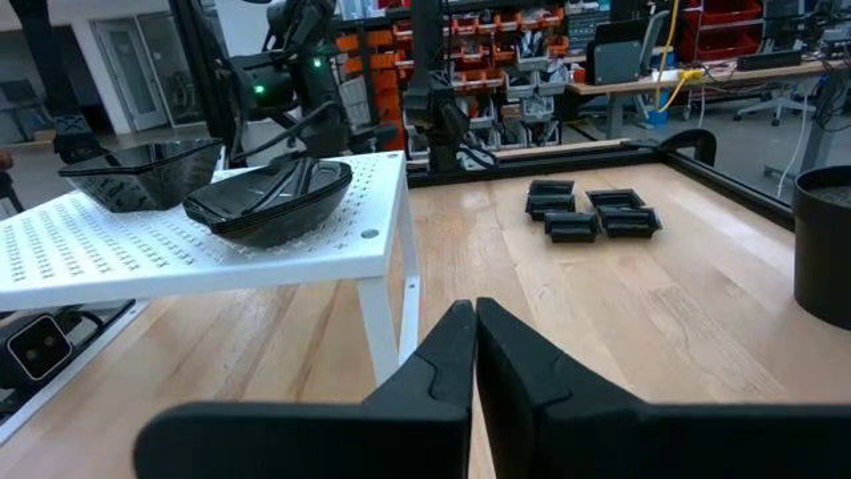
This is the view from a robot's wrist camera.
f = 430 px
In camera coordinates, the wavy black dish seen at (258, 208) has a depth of 8 inches.
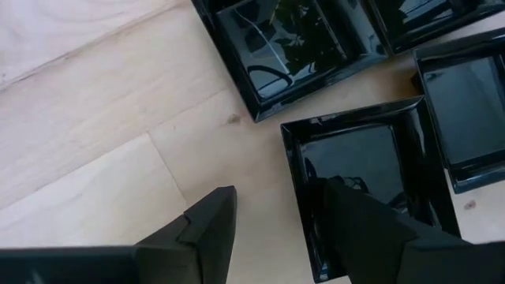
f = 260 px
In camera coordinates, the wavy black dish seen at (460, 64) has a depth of 5 inches.
